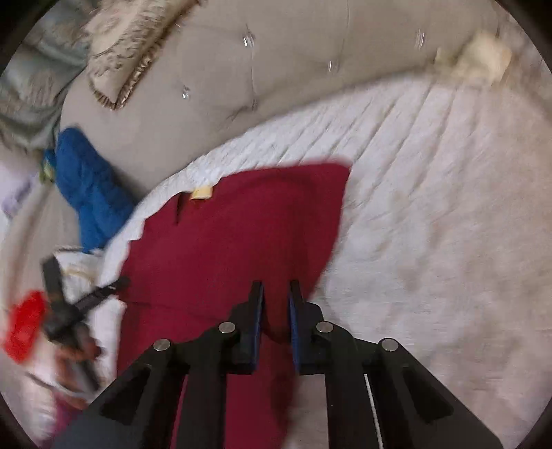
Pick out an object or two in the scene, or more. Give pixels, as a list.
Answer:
- cream cloth (480, 58)

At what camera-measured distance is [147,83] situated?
0.290m

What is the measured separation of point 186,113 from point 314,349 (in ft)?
1.396

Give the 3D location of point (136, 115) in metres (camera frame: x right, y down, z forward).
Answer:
(-0.324, -0.270, 0.358)

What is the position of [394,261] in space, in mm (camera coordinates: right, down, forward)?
(80, 20, 126)

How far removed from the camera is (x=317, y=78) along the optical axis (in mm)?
253

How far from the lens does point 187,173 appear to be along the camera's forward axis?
420 mm

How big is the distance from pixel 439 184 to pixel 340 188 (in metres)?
0.086

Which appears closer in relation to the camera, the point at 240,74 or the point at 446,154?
the point at 446,154

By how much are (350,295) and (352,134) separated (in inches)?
6.53

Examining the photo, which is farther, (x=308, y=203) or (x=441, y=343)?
(x=308, y=203)

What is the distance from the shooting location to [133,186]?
0.604 meters

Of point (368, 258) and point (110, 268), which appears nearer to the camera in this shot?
point (368, 258)

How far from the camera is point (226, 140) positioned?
377mm

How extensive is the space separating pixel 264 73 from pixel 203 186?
0.198 m

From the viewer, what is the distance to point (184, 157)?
1.475 feet

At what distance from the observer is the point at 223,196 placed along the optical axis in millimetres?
247

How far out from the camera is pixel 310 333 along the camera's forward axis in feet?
0.250
